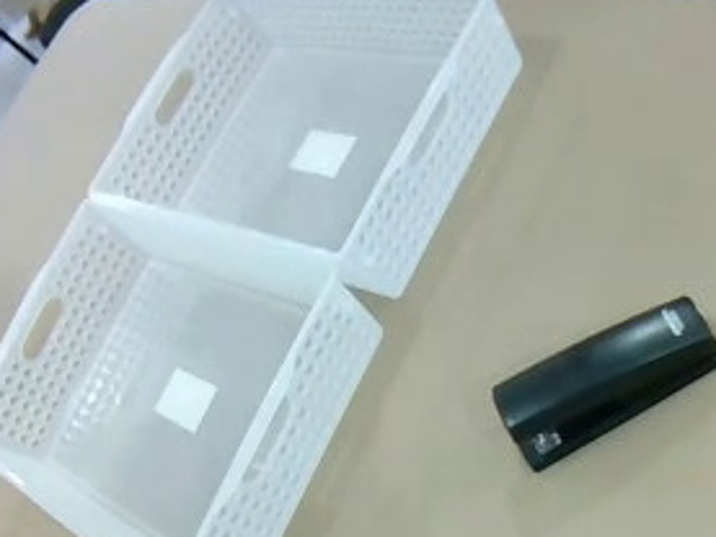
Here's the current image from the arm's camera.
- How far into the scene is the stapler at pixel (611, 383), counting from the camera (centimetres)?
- The distance from the camera to the stapler at pixel (611, 383) is 44.3 cm.
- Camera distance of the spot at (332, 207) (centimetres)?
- Measured from the camera, the spot at (332, 207) is 66.8 cm away.
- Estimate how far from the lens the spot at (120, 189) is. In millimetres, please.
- The camera is separated from the spot at (120, 189) by 740 mm.
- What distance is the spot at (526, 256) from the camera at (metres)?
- Relative to the camera, the spot at (526, 256) sits at a depth of 0.555 m.
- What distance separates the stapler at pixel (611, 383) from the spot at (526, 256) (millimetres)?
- distance from the stapler at pixel (611, 383) to the spot at (526, 256) is roughly 130 mm
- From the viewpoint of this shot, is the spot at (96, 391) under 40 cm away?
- No
